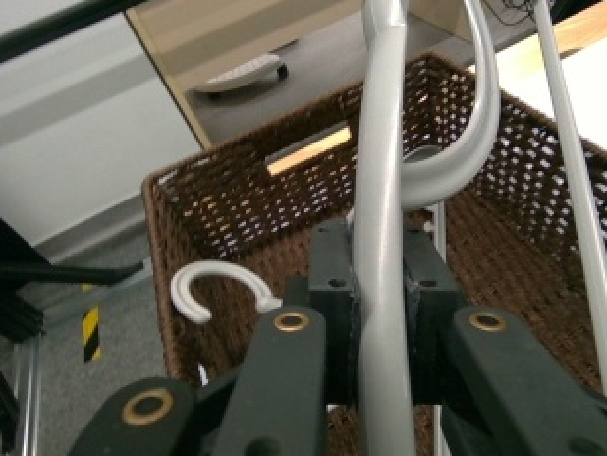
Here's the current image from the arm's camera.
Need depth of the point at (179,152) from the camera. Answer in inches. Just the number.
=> 58
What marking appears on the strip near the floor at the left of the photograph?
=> The strip bears diagonal black and yellow stripes.
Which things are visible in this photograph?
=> The photograph shows a brown woven basket, pale hangers, dark gripper fingers, a grey floor and part of a light wooden surface.
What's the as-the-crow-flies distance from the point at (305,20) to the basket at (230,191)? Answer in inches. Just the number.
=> 48
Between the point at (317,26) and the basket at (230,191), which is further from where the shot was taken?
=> point at (317,26)
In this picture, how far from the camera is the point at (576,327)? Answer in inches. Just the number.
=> 11
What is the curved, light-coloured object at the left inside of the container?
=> The hook of a hanger
